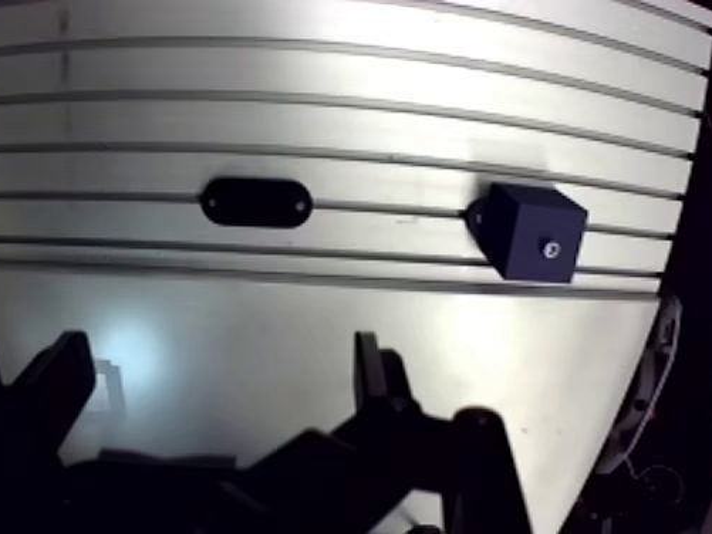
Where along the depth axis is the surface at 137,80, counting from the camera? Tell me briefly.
About 44.9 centimetres.
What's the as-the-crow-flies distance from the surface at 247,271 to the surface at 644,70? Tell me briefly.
Straight line: 47.0 centimetres.
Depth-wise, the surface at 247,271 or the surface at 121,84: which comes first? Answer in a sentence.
That would be the surface at 121,84.
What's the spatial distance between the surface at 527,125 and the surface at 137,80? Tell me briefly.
37.7 centimetres
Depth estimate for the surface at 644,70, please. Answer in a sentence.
It's 49.3 centimetres away.
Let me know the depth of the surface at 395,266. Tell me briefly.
Looks like 55.5 centimetres.
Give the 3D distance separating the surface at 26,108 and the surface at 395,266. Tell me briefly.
Roughly 40.6 centimetres in a straight line.
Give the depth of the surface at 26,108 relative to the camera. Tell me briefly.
Roughly 44.3 centimetres from the viewpoint.
